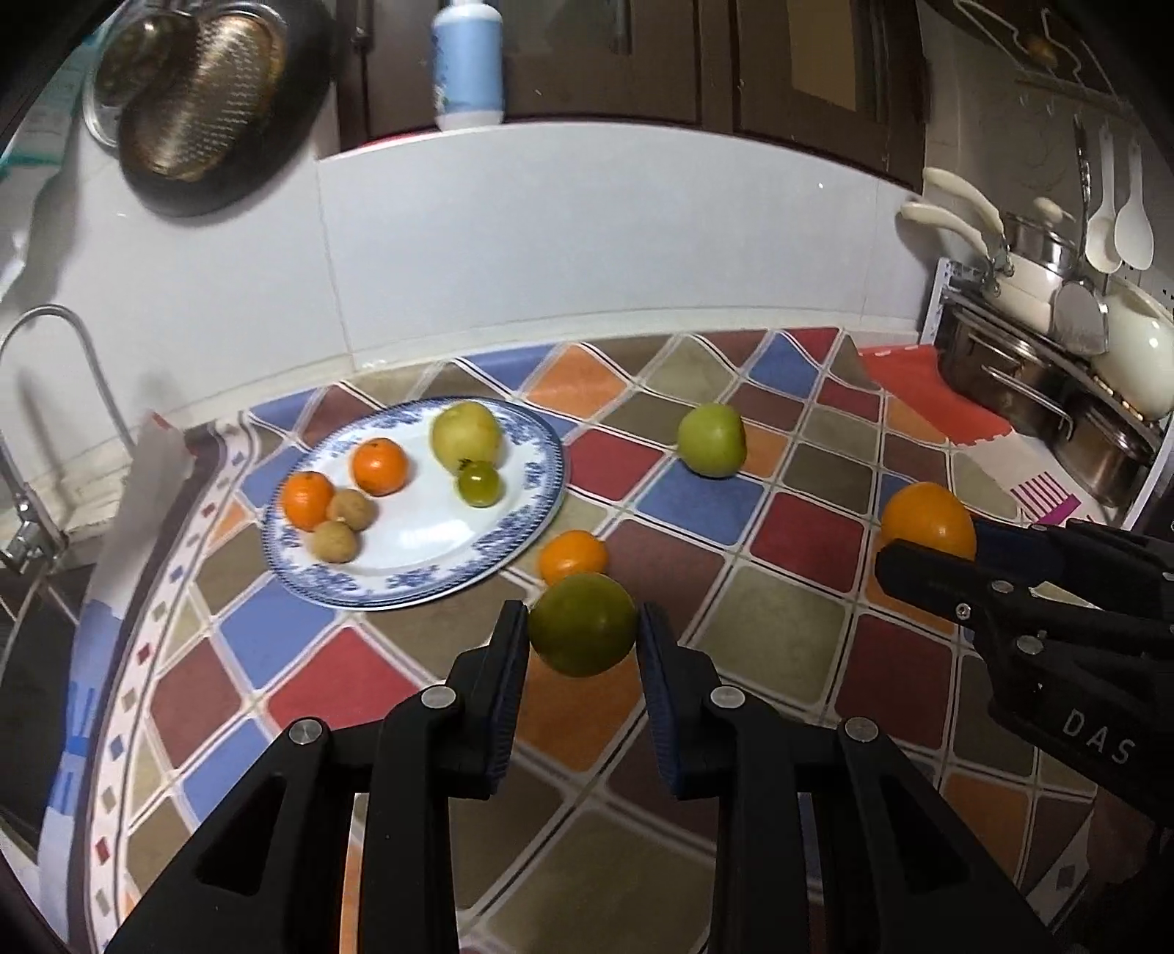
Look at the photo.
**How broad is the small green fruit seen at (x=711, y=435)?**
1.8 in

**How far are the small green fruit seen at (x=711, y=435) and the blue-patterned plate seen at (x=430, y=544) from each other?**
7.3 in

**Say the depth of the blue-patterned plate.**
10.1 in

